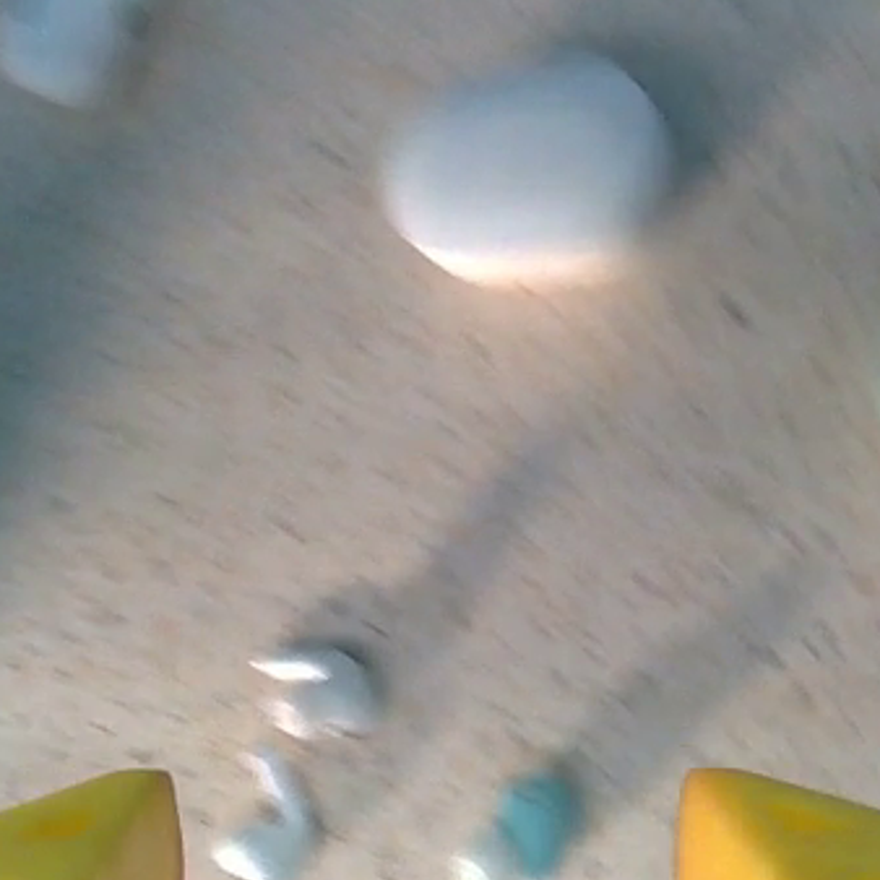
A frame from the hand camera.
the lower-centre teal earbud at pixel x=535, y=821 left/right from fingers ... Right 0.022 m.
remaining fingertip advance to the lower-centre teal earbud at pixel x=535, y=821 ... 0.077 m.
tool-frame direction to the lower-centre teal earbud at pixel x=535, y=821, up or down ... Down.
